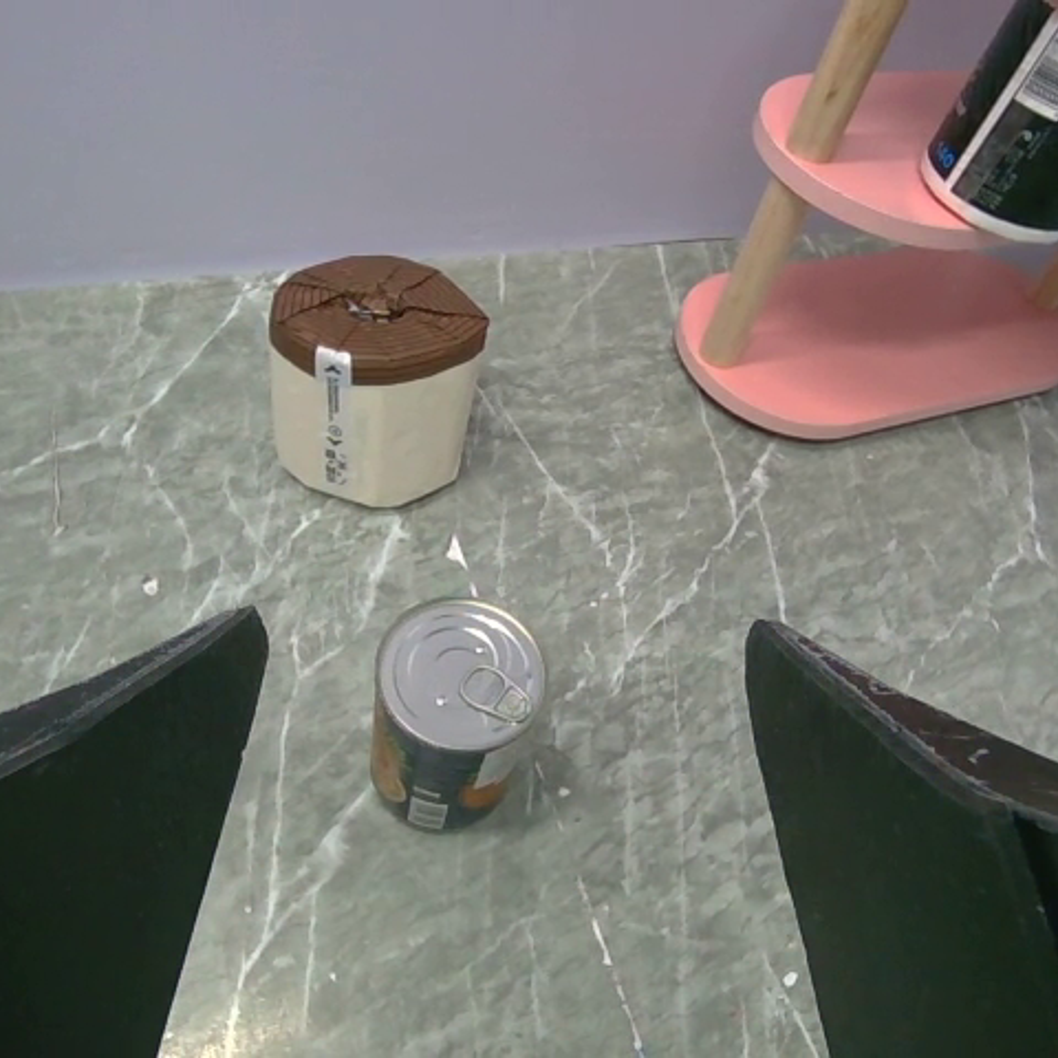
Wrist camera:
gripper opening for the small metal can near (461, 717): 0.07 metres.
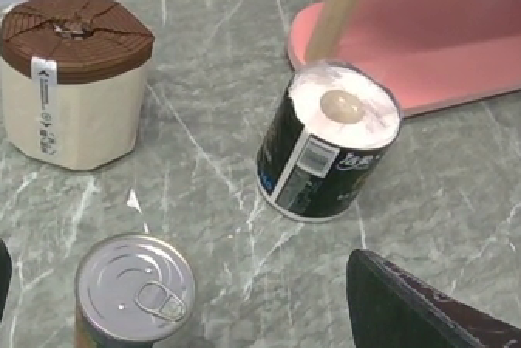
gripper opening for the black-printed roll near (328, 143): 0.09 metres.
